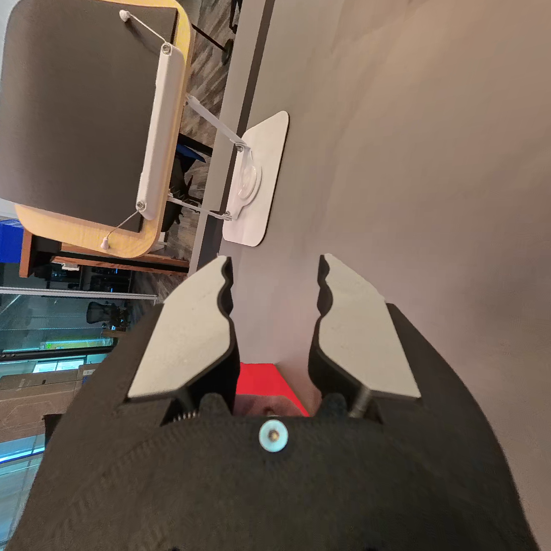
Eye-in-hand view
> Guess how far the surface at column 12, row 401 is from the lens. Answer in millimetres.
around 2551mm
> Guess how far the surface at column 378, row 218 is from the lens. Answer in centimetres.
around 23.2cm
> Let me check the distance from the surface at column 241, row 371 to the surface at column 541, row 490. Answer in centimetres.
around 24.7cm
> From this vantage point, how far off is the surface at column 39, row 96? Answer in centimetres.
around 33.1cm
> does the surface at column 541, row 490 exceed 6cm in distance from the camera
yes
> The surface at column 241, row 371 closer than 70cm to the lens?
yes
